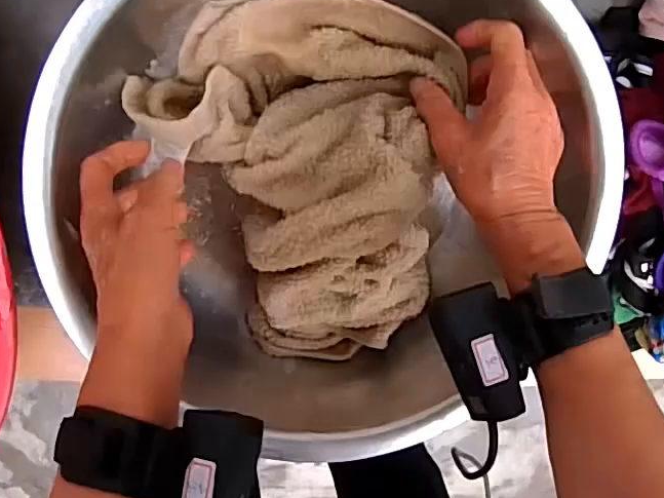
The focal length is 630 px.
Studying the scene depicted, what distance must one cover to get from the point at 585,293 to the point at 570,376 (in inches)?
1.64

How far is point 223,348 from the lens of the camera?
435 mm

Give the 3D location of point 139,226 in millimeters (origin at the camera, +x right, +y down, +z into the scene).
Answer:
(-91, -11, 290)

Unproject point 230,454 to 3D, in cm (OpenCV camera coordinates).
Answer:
(-4.5, 9.0, 26.5)

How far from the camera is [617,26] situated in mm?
414

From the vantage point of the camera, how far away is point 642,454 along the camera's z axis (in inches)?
10.40

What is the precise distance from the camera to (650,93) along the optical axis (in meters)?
0.39

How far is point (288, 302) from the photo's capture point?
1.335 ft

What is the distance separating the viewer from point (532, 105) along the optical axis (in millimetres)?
322

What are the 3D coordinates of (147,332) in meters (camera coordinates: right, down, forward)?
(-0.084, 0.038, 0.278)

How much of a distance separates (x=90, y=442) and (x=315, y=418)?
0.19 m

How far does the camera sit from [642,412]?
0.27m

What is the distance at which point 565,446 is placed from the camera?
0.956 feet

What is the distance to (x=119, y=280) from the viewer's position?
0.932ft
